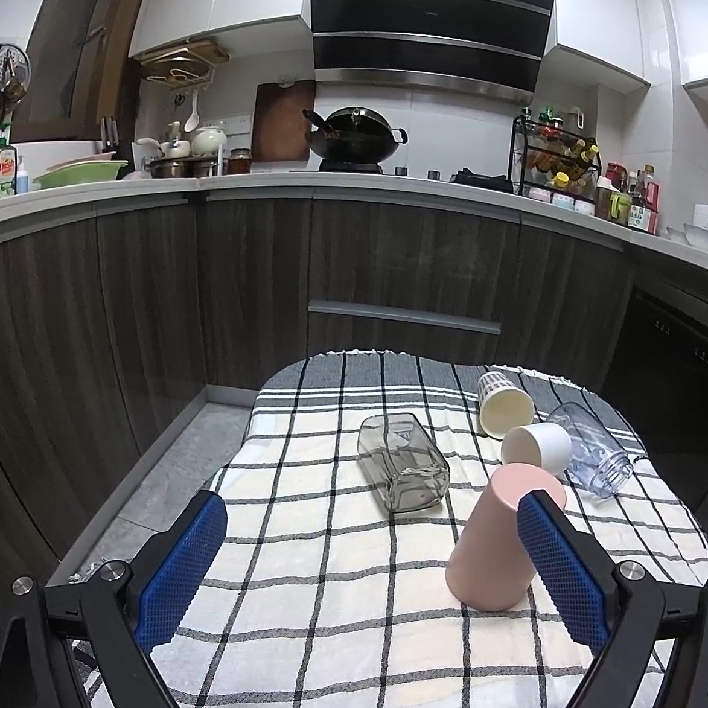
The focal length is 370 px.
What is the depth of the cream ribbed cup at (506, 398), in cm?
47.4
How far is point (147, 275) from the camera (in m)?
0.824
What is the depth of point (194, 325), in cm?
112.5
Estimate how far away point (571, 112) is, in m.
1.046
